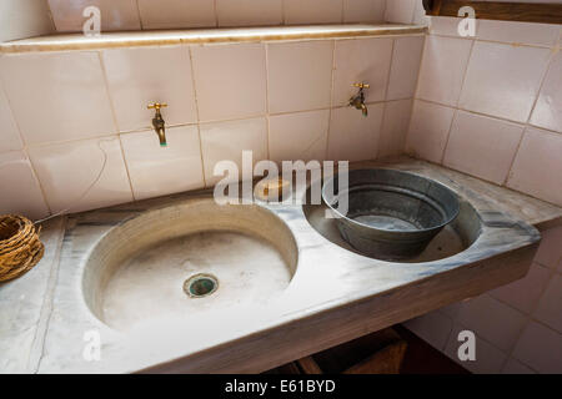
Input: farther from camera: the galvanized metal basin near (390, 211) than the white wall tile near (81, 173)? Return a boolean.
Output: true
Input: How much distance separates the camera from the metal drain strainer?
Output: approximately 92.1cm
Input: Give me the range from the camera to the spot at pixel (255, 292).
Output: approximately 89.0cm
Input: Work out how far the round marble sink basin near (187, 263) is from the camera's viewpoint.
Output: approximately 96.4cm
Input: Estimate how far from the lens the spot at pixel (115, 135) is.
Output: approximately 91.8cm
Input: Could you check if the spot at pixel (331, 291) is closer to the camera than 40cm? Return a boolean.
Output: false
